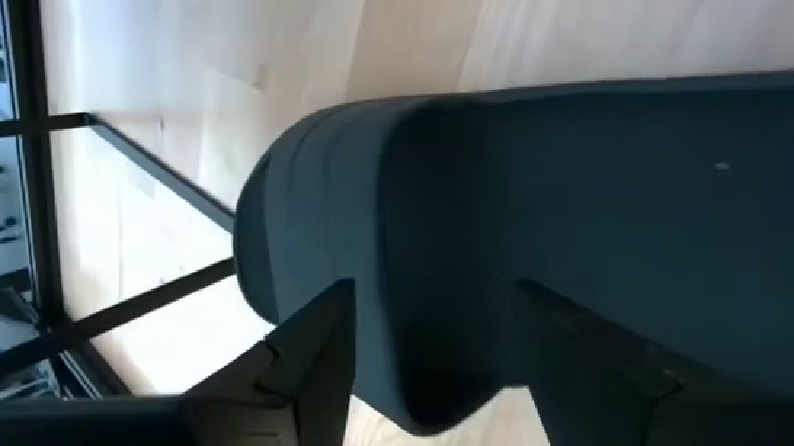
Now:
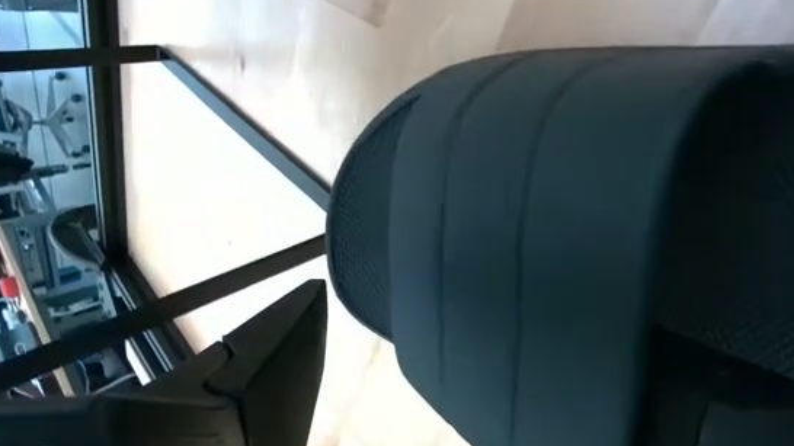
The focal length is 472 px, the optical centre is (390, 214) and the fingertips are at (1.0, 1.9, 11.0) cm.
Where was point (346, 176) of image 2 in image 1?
[243, 206]
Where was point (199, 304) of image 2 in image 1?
[117, 324]
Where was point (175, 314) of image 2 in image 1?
[91, 335]
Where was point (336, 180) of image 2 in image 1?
[237, 210]
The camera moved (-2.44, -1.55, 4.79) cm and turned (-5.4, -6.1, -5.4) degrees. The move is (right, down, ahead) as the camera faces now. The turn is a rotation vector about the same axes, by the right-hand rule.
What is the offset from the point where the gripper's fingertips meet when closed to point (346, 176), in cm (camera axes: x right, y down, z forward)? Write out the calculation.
Match in image 1: (243, 206)
Lens distortion: small
Without the rotation = (243, 206) rotated by (5.4, 6.1, 5.4) degrees = (299, 151)
Disparity in x = 299 - 346 = -47 px
Pixels from centre = 299 - 390 = -91 px
Depth = (focal length · move right - pixels from centre · move ahead) / disparity = (472 · (-2.44) - (-91) · 4.79) / (-47) = (-1151.68 - (-435.89)) / (-47) = -715.79 / (-47) = 15.2 cm
Right of the camera = (x - centre x) · depth / focal length = (346 - 390) · 15.2 / 472 = -1.4 cm
Down from the camera = (y - centre y) · depth / focal length = (176 - 214) · 15.2 / 472 = -1.2 cm
From the fingertips = (right, down, depth) - fingertips = (-1.4, -1.2, 15.2) - (1.0, 1.9, 11.0) = (-2.4, -3.1, 4.2) cm
Between the fingers? no
